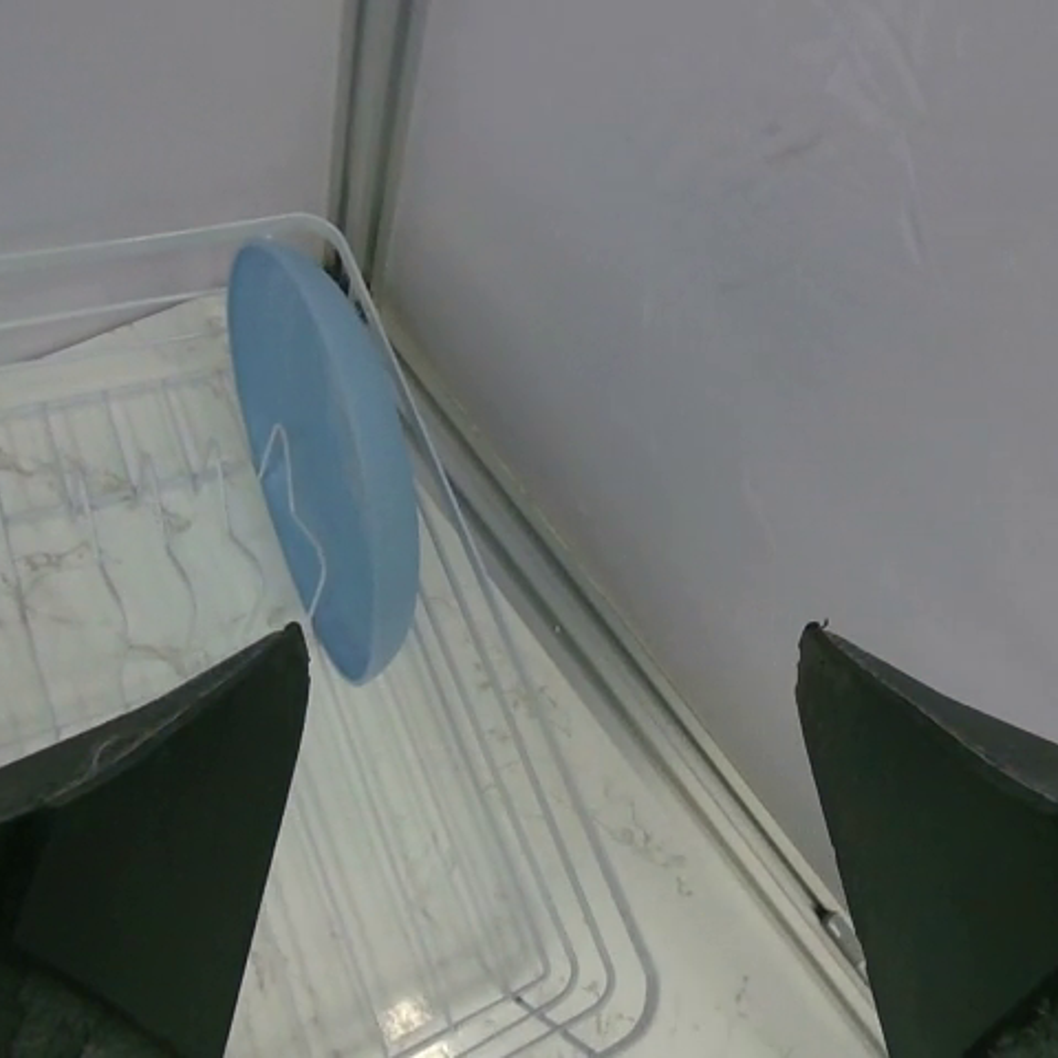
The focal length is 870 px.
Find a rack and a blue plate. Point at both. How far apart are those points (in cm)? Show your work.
Rack: pixel (67, 538), depth ~ 44.7 cm
Blue plate: pixel (311, 373), depth ~ 33.5 cm
Gap across the image ~ 17.4 cm
Depth gap = 44.7 - 33.5 = 11.2 cm
Total distance = sqrt(gap across the image**2 + depth gap**2) = sqrt(17.4**2 + 11.2**2) = 20.7 cm
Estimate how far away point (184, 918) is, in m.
0.100
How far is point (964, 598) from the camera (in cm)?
33.5
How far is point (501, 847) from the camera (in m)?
0.447
